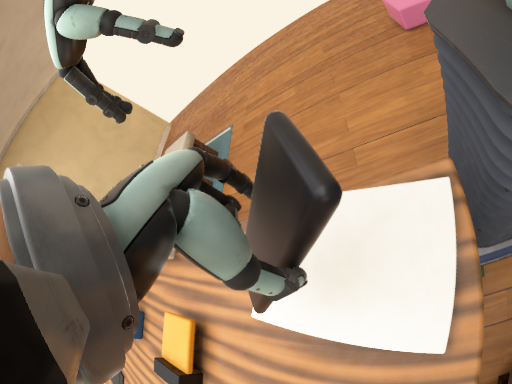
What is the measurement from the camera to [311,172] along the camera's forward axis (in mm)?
87

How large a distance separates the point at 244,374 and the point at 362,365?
20.2 centimetres

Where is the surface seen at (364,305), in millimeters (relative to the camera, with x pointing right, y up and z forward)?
(125, -131, 213)

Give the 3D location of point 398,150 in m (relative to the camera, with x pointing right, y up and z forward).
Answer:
(0.752, 0.219, 0.998)

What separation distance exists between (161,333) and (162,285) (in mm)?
143

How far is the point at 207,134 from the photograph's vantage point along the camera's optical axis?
107.20 inches

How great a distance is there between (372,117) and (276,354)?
132.9 centimetres

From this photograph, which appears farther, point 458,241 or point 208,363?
point 208,363

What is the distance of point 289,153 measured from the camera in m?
0.099

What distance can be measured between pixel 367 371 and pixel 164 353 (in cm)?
42.5

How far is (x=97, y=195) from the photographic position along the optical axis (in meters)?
2.882

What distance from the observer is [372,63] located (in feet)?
4.280

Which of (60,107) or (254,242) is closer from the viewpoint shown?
(254,242)

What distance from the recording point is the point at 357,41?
1.490 m

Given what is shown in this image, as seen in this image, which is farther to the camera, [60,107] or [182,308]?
[60,107]

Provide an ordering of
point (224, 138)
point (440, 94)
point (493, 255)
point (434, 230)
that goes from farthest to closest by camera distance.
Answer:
point (224, 138)
point (440, 94)
point (493, 255)
point (434, 230)

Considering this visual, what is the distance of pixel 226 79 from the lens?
3144mm

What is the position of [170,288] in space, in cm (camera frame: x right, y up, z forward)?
(-23.1, -26.1, 53.5)

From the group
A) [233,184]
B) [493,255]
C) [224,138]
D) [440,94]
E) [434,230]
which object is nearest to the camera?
[233,184]

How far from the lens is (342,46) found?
159.9 centimetres

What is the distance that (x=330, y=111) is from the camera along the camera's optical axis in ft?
4.715

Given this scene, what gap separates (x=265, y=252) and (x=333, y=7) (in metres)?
3.093

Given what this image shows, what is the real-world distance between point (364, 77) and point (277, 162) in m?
1.639
